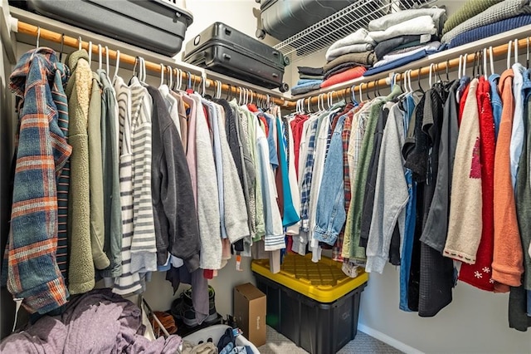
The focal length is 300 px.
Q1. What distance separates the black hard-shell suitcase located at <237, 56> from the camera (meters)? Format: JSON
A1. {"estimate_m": 1.5}

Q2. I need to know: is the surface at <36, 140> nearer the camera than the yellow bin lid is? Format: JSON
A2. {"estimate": true}

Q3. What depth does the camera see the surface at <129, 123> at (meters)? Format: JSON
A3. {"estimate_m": 1.1}

